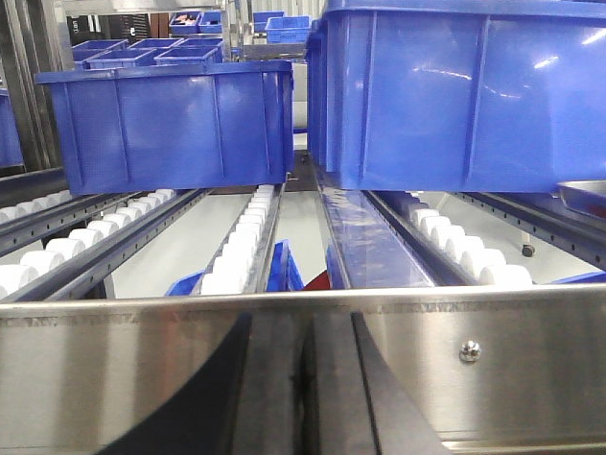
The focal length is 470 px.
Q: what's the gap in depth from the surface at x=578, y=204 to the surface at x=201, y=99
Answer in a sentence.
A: It's 0.178m deeper.
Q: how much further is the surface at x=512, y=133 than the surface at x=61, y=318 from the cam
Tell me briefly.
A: 0.267m more distance.
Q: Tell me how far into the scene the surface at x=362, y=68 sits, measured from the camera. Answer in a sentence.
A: The depth is 0.433m.
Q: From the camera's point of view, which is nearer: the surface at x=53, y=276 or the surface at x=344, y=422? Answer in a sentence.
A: The surface at x=344, y=422 is closest.
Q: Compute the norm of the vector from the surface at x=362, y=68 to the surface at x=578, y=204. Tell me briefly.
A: Roughly 0.230m in a straight line.
